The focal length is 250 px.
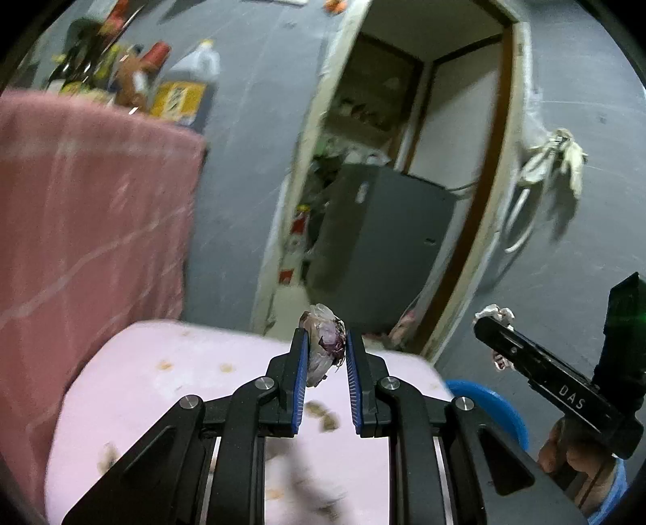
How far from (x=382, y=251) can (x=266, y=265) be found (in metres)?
0.63

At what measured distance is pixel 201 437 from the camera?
54mm

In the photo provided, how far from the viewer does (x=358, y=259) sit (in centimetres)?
110.3

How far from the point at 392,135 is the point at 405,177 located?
1045 millimetres

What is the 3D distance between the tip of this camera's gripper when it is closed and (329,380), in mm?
180

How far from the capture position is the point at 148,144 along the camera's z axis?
0.21 m

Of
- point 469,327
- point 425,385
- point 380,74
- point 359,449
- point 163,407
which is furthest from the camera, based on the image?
point 380,74

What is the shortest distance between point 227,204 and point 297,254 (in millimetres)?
1059

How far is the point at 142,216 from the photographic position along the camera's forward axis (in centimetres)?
25.6

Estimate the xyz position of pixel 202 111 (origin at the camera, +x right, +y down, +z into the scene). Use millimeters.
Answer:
(-270, -356, 417)

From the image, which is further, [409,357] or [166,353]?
[409,357]

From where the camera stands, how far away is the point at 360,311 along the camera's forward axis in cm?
123.9

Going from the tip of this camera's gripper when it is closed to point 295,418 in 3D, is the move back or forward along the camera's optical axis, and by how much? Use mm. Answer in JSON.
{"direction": "back", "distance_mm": 66}

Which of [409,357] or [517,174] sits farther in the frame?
[517,174]

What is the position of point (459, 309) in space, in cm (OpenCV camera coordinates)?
(53.6, 14.9, 87.2)

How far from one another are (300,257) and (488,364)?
1267 mm

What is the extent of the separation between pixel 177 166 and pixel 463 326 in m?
1.08

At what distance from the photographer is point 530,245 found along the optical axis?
682 mm

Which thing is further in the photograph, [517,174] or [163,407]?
[517,174]

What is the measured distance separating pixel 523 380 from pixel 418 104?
6.456 feet

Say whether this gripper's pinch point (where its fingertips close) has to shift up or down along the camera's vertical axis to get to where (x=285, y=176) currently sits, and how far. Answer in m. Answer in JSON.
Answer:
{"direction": "up", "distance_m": 0.269}

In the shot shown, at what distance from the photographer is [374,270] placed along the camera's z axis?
45.11 inches

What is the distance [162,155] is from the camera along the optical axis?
0.26 m

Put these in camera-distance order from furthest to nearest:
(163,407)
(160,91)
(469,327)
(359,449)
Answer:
(469,327) → (160,91) → (359,449) → (163,407)

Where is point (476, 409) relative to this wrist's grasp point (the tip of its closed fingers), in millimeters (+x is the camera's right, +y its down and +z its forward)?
(47, 8, -73)

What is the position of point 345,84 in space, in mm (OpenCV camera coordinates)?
(167, -1475, 1534)

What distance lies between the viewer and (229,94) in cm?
44.7
